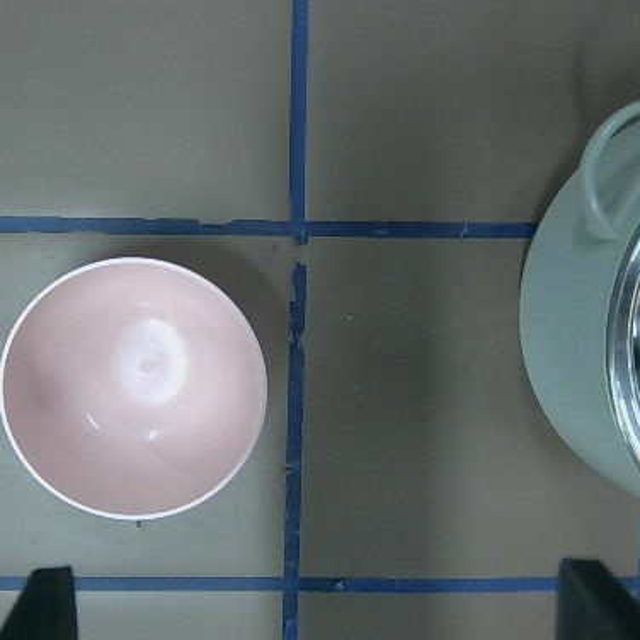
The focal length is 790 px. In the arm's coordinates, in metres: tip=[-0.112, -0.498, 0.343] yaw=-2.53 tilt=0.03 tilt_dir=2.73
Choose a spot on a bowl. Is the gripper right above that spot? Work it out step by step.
Bowl: pixel (133, 377)
Where the gripper would land: (262, 323)
Gap right in the image ≈ -0.082 m
Gap up in the image ≈ -0.032 m
Image right, in the arm's axes = (cos(yaw), sin(yaw)) = (cos(-2.53), sin(-2.53)) = (-0.819, -0.574)
Image up, in the arm's axes = (-sin(yaw), cos(yaw)) = (0.574, -0.819)
Move = gap right × image right + gap up × image up = -0.082 × (-0.819, -0.574) + (-0.032) × (0.574, -0.819) = (0.049, 0.073) m
New position = tip + move = (-0.112, -0.498) + (0.049, 0.073) = (-0.063, -0.425) m
Distance to move = √(0.049² + 0.073²) = 0.088 m
Lined up (within 0.02 m)? 0.088 ≥ 0.02, so no
